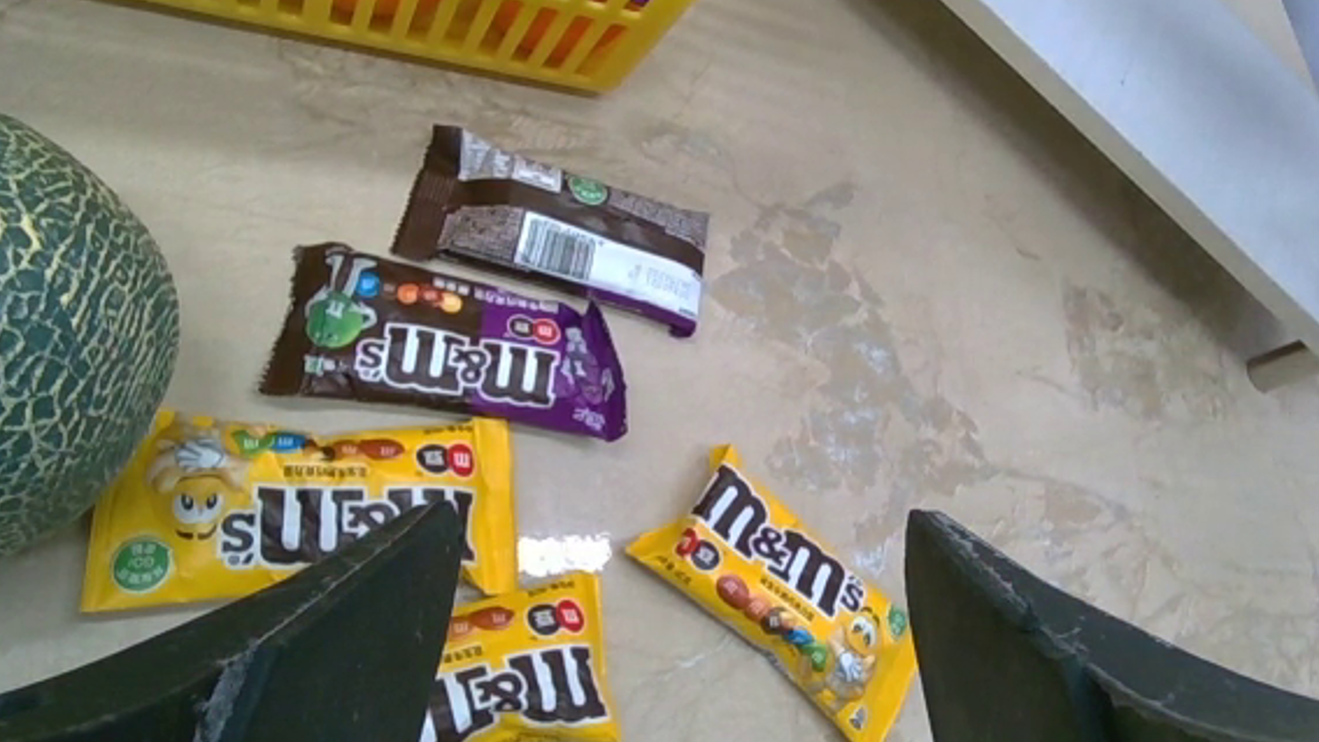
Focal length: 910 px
How far does the camera sit from the purple packet at (380, 329)? No need to be exact. Reply in plain English. That's 32cm.
what's the real distance the yellow packet at (743, 554) to the purple packet at (380, 329)
No need to be exact. Reply in plain English. 16cm or so.
What is the longest measurement of the purple packet at (380, 329)? No need to be exact. Reply in plain English. Around 12cm, longest side.
